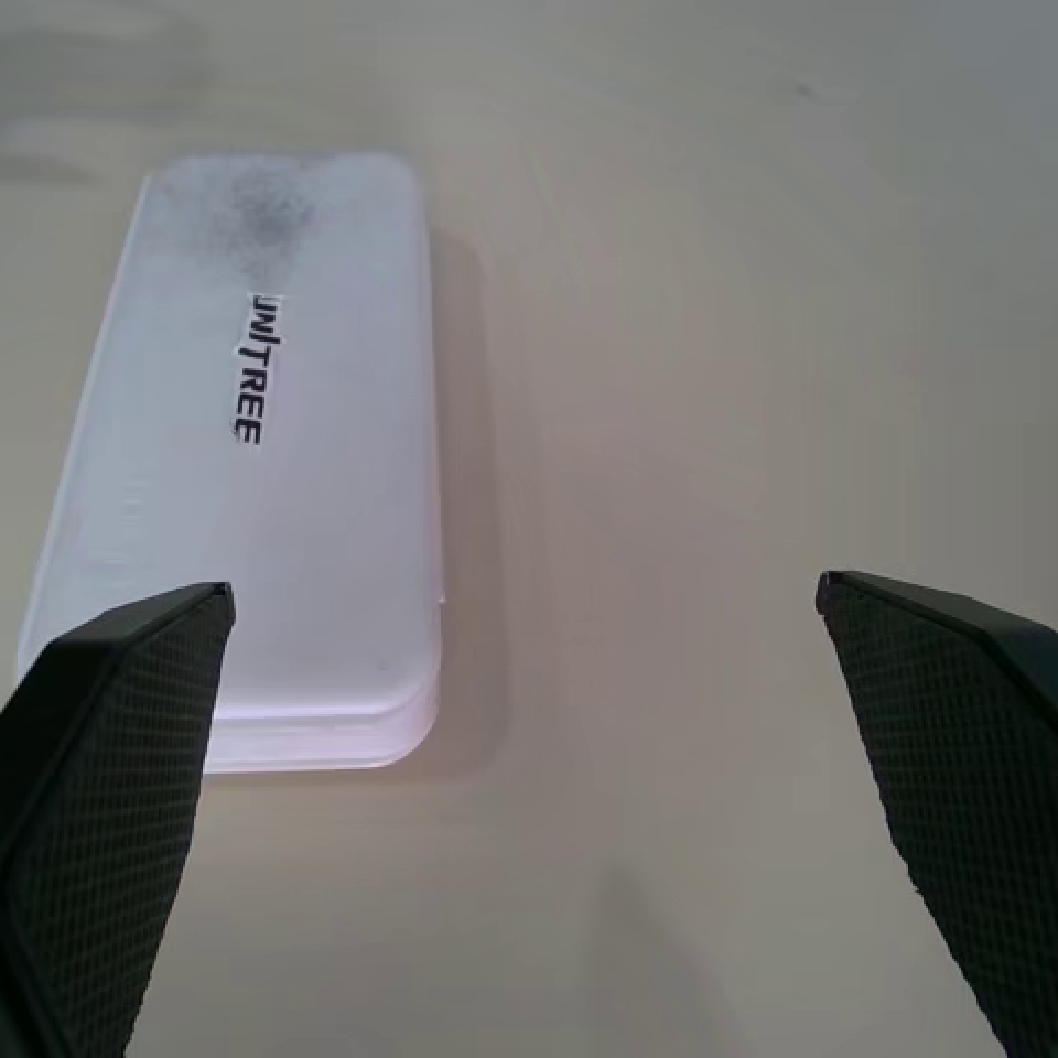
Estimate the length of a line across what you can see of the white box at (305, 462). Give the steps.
Physical size ≈ 7.3 cm
Endpoints: (67, 462), (435, 462)
Apparent size = 435 − 67 = 368 px
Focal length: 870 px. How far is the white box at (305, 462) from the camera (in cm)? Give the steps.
Distance from the camera = focal length × physical size ÷ apparent size = 870 × 7.3 ÷ 368 = 17.3 cm
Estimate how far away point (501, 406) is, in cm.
22.5
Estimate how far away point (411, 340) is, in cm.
19.6
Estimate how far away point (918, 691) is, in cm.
8.2
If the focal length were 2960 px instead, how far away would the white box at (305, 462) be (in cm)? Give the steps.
Distance from the camera = focal length × physical size ÷ apparent size = 2960 × 7.3 ÷ 368 = 58.7 cm
